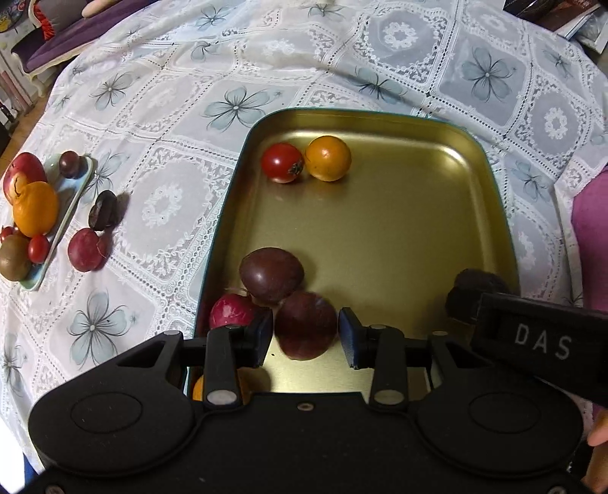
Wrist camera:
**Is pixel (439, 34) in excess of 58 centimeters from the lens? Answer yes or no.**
no

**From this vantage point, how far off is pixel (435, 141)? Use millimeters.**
I'd estimate 239 millimeters.

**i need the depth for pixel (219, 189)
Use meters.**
0.239 meters or so.

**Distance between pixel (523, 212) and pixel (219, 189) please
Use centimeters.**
33.1 centimeters or so.

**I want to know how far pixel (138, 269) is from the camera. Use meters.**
I'd estimate 0.218 meters.

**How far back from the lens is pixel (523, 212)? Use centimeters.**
That's 26.0 centimeters.

